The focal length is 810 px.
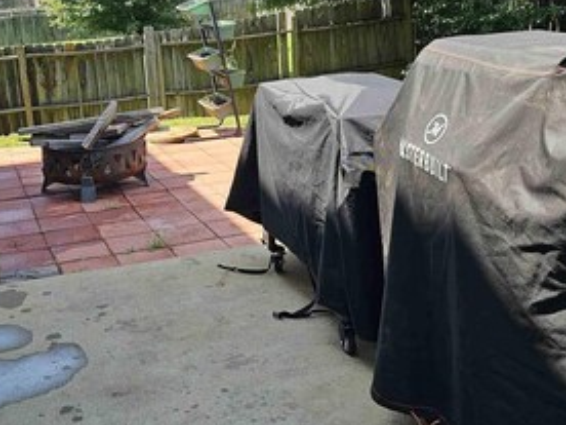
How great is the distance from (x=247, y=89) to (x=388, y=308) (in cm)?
788

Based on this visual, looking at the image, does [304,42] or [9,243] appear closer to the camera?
[9,243]

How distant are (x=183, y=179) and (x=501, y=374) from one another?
16.7ft

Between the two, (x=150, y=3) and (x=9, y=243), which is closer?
(x=9, y=243)

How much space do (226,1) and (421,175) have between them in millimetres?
14336

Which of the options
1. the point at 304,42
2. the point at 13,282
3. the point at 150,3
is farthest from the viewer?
the point at 150,3

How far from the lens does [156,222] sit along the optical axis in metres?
6.00

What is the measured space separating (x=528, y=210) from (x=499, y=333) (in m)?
0.40

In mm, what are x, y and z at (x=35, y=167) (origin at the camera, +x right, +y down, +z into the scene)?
(-2520, -460, 8043)

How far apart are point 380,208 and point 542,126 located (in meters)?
1.17

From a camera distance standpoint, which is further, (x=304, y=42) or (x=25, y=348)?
(x=304, y=42)

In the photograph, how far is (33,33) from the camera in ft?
84.3

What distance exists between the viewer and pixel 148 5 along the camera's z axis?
1944 centimetres

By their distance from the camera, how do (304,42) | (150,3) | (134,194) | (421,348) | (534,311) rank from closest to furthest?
(534,311)
(421,348)
(134,194)
(304,42)
(150,3)

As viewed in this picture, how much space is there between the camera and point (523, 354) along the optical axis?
235cm

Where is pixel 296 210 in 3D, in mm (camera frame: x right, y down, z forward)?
(65, -16, 4275)

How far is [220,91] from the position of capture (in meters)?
10.1

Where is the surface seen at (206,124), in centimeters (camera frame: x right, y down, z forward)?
(-96, -110, 990)

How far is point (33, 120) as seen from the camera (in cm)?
992

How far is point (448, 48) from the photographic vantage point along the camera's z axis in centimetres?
283

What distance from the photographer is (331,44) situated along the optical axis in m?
10.8

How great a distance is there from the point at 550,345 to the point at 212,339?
2.12m

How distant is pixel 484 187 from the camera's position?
94.6 inches
